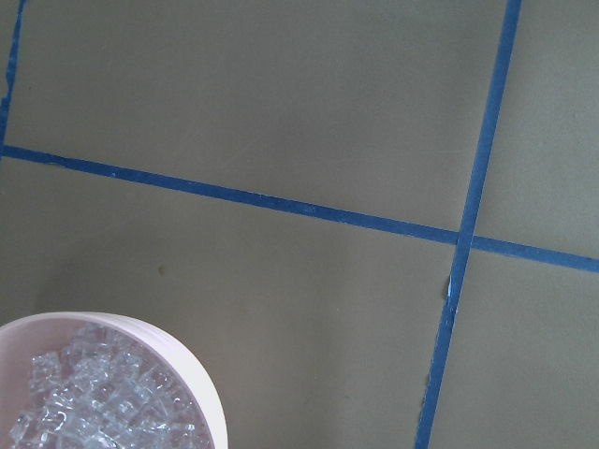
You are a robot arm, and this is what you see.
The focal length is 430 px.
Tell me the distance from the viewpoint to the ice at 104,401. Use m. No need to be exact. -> 0.32 m.
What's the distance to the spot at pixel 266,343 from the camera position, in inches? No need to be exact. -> 14 in.
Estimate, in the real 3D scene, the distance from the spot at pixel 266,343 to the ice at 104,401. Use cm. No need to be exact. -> 13 cm.
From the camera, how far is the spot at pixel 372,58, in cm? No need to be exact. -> 34 cm.
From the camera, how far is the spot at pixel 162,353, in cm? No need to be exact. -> 26 cm.
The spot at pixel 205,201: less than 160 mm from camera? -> No.
